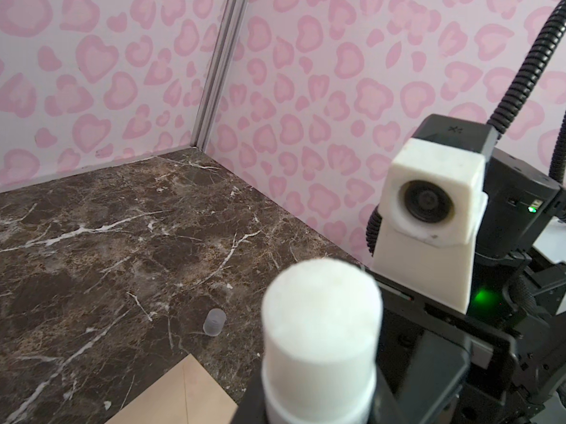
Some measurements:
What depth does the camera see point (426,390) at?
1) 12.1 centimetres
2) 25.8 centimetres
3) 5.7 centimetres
1) 12.1 centimetres
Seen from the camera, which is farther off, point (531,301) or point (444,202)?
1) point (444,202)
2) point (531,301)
2) point (531,301)
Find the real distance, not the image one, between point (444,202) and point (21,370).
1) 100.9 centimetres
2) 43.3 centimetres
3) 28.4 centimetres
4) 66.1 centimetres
2) 43.3 centimetres
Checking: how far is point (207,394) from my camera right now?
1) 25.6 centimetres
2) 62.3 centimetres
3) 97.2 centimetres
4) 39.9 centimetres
4) 39.9 centimetres
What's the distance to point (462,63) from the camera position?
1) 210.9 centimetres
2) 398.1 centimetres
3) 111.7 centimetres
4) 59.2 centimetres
4) 59.2 centimetres
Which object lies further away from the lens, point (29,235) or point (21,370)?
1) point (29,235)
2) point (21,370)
1) point (29,235)
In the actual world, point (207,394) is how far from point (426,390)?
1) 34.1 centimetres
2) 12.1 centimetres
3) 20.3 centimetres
1) 34.1 centimetres
